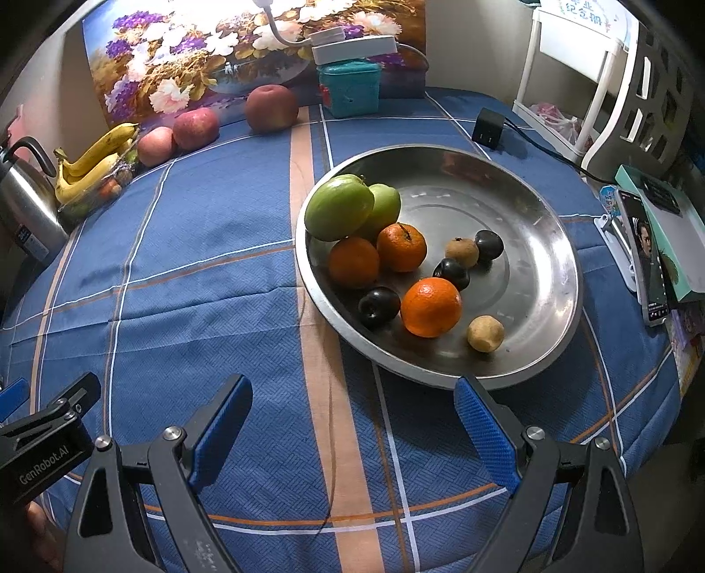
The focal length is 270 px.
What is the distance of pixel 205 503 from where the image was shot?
12.7 centimetres

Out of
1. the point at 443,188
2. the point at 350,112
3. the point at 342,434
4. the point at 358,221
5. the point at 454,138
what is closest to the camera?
the point at 342,434

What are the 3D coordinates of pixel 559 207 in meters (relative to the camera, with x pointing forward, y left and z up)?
(0.241, -0.253, 0.116)

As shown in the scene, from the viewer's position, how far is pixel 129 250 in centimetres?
23.6

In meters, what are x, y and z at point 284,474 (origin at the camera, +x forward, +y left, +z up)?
(0.141, 0.042, -0.107)

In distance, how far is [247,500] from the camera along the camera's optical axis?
13.1 cm

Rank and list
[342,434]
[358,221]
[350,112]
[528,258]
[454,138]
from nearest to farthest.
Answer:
[342,434], [358,221], [528,258], [454,138], [350,112]

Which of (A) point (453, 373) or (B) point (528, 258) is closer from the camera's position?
(A) point (453, 373)

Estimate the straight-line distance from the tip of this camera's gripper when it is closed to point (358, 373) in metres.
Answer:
0.043

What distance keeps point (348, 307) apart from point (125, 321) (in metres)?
0.217

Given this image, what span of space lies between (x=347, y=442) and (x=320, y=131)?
352 mm

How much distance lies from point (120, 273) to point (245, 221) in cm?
16.6

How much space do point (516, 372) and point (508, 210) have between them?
0.173 meters

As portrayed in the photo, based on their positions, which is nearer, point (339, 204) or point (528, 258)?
point (339, 204)

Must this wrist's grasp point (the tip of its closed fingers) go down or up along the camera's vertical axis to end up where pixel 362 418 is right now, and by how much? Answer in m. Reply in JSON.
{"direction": "down", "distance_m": 0.035}

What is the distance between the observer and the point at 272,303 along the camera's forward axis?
195 millimetres

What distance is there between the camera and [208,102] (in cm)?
31.2

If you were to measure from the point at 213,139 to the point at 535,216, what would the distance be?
443 mm

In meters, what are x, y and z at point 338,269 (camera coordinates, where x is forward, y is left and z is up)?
(0.180, 0.009, 0.023)

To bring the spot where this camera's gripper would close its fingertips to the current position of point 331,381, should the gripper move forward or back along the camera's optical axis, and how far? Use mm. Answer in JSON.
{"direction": "forward", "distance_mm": 40}

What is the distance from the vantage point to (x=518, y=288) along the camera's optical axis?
0.194m

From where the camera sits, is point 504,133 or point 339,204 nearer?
point 339,204

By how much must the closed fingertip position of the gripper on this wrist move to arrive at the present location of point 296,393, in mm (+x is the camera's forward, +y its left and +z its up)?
(36, 37, -22)

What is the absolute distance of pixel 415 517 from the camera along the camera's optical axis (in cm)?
12.4

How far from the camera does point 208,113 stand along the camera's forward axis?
29.2 cm

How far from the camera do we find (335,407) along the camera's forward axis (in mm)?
161

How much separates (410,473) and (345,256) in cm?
14.6
